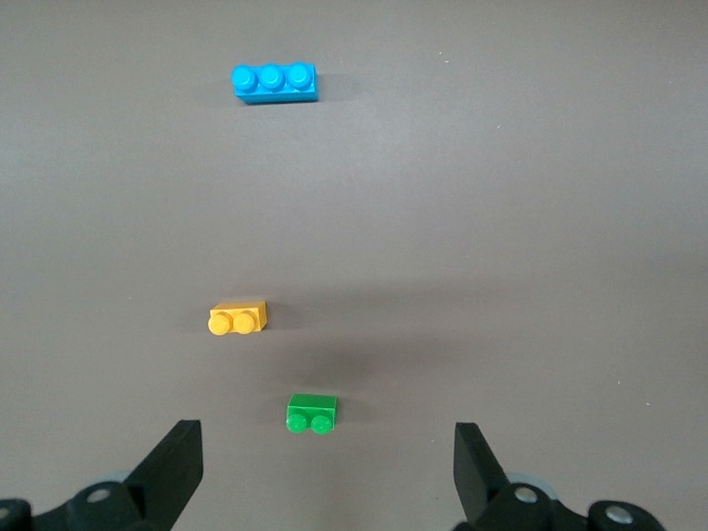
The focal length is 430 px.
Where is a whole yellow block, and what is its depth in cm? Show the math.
Position in the image: (229, 318)
Endpoints: (209, 319), (265, 316)
Size in pixels = sqrt((265 - 209)^2 + (319 - 316)^2) = 56 px
Physical size: about 6.9 cm
Distance from the camera = focal length * physical size / size in pixels = 430 * 6.9 / 56 = 53.0 cm
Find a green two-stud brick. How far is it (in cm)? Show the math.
Position in the image: (313, 412)
Endpoints: (286, 412), (335, 415)
Size in pixels = sqrt((335 - 286)^2 + (415 - 412)^2) = 49 px
Physical size: about 6.4 cm
Distance from the camera = focal length * physical size / size in pixels = 430 * 6.4 / 49 = 56.2 cm
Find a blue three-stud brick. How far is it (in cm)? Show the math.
Position in the image: (269, 83)
Endpoints: (234, 85), (317, 81)
Size in pixels = sqrt((317 - 234)^2 + (85 - 81)^2) = 83 px
Physical size: about 9.5 cm
Distance from the camera = focal length * physical size / size in pixels = 430 * 9.5 / 83 = 49.2 cm
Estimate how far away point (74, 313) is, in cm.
58.2
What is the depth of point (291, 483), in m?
0.620
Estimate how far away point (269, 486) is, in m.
0.620
